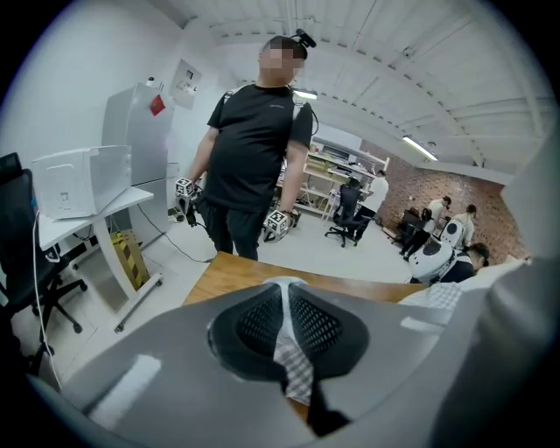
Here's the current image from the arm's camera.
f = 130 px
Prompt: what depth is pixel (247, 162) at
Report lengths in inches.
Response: roughly 21.6 in

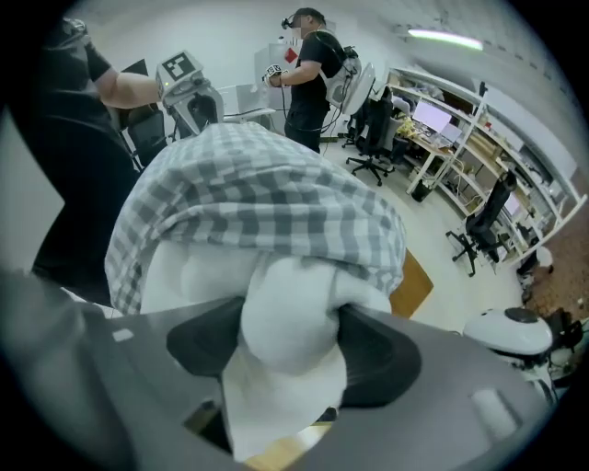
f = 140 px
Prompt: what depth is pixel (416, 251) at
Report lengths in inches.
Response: roughly 48.0 in

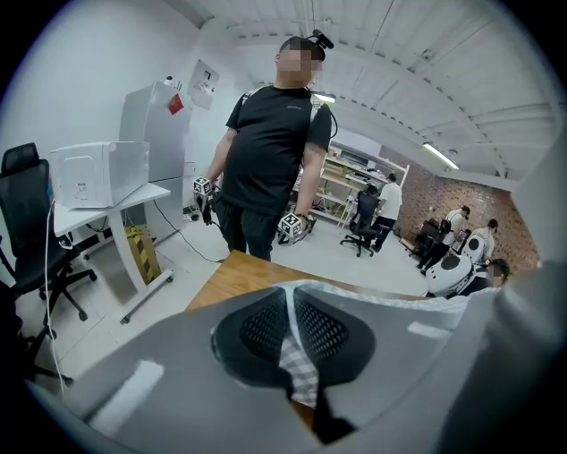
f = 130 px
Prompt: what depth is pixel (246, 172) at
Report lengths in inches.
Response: roughly 23.4 in

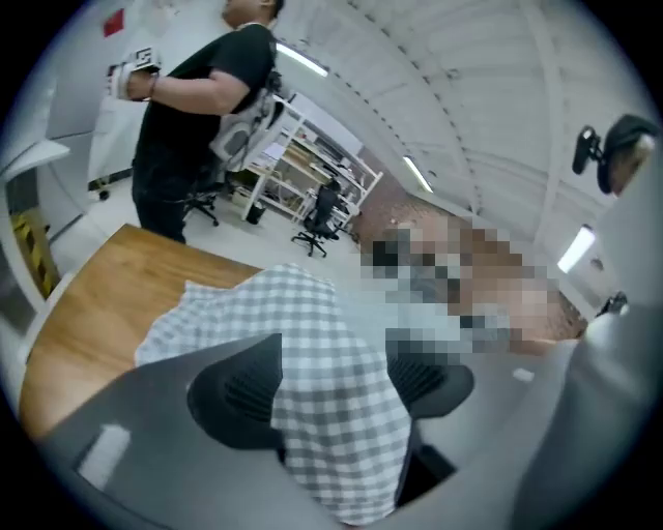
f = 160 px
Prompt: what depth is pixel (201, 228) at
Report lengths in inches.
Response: roughly 54.6 in

